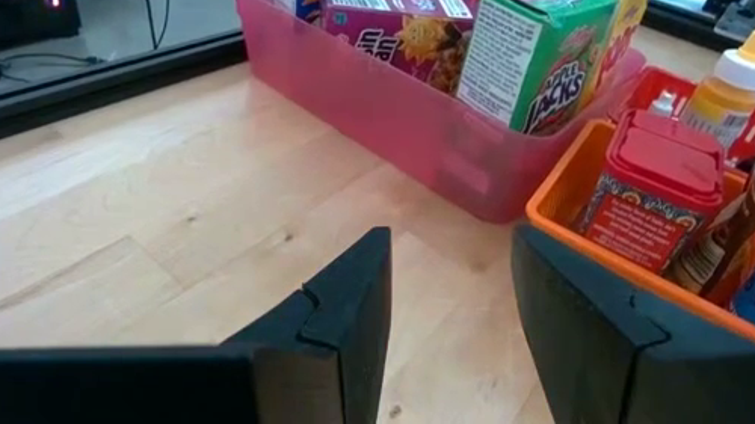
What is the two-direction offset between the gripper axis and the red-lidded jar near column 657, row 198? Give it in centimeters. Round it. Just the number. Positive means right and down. [9, 3]
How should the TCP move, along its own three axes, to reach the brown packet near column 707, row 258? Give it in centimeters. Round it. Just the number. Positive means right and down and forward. [12, 5, 8]
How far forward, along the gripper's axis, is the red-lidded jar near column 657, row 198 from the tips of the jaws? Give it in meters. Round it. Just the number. 0.08
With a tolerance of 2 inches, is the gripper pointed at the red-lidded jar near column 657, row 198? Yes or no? No
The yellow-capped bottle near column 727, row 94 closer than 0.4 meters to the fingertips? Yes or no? Yes
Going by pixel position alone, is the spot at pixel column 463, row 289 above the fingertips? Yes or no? No
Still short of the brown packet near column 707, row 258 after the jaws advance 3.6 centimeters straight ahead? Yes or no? Yes
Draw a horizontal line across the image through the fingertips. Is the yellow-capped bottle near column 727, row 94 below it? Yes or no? No
